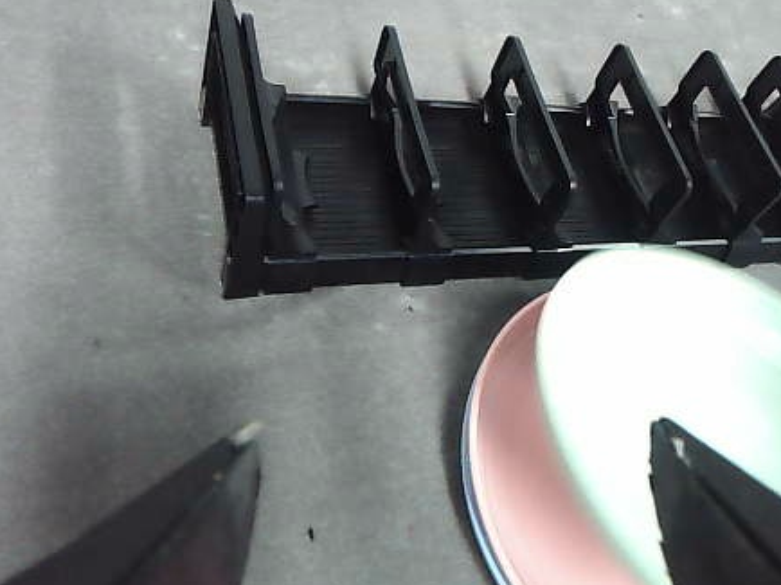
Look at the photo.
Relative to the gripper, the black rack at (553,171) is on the right.
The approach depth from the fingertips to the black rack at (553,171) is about 29 centimetres.
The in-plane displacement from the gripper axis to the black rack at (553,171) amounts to 5 centimetres right and 3 centimetres down.
